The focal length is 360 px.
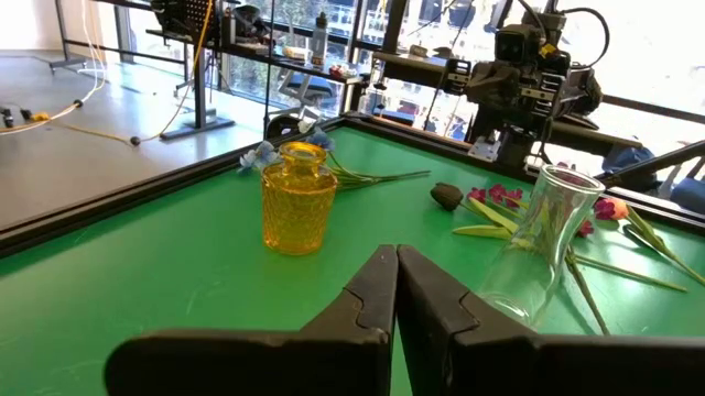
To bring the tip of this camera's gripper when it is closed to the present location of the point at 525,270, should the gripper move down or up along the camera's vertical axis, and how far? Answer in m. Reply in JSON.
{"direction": "down", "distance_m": 0.038}

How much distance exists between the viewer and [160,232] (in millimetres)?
347

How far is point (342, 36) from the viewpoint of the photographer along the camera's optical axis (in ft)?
11.43

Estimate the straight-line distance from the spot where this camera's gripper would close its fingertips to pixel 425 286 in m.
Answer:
0.03

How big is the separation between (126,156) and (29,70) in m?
2.29

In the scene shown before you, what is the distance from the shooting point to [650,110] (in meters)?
2.88

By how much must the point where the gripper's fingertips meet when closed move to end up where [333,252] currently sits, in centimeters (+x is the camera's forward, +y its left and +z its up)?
(26.4, 3.4, -3.4)

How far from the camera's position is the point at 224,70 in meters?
3.88

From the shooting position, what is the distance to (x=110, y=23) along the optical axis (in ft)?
12.05

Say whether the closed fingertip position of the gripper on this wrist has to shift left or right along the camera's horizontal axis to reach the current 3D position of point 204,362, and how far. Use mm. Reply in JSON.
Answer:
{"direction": "left", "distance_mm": 25}

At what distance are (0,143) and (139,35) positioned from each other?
214.6 centimetres

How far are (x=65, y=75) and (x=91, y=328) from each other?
4507mm

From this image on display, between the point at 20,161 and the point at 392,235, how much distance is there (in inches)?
101.00

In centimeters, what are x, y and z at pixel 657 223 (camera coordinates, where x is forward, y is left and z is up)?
(61.6, -52.5, -3.9)

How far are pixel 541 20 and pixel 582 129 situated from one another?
1.841 feet

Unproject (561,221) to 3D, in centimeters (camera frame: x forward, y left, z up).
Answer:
(26.6, -15.4, -1.5)

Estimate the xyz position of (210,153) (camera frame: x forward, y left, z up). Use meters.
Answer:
(2.616, 1.067, 0.355)

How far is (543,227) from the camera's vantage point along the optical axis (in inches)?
10.86

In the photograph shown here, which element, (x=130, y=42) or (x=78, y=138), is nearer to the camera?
(x=78, y=138)

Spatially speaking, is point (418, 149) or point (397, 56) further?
point (397, 56)

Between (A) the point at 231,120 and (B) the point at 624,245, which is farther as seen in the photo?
(A) the point at 231,120

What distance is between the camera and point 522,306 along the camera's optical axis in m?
0.31

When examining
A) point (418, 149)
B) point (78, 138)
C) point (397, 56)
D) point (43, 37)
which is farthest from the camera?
point (43, 37)

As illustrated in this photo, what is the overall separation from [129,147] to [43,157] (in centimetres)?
46.1

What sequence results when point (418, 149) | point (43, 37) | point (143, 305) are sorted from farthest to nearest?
point (43, 37)
point (418, 149)
point (143, 305)

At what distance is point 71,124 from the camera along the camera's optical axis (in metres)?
2.57

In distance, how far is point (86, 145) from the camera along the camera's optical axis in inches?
92.41
